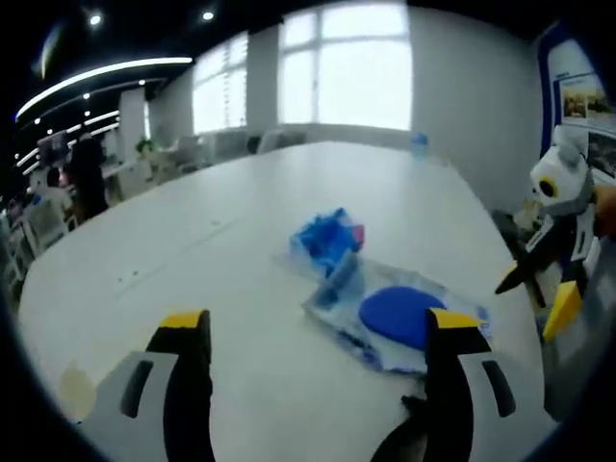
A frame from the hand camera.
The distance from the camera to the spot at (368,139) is 2.11m.
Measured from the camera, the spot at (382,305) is 0.20m away.
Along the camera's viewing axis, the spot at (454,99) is 1.43m out.
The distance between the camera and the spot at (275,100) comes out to 2.39m.
